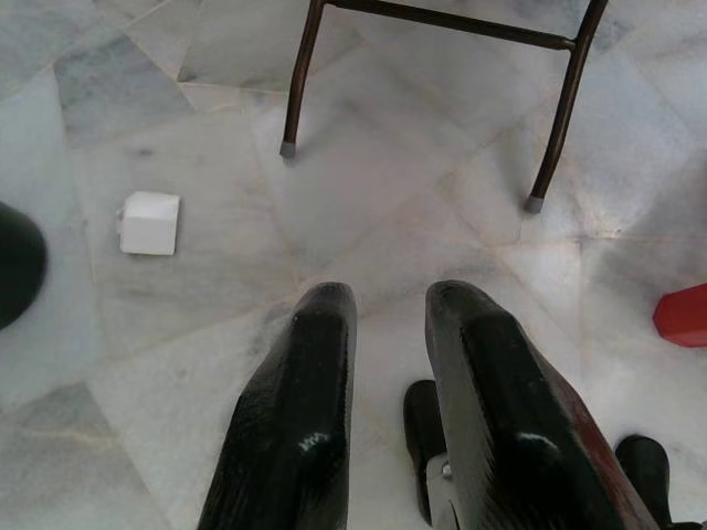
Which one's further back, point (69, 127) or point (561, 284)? point (69, 127)
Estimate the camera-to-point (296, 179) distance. roughly 754mm
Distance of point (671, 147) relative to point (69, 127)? roughly 1036mm
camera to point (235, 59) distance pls roughly 820mm
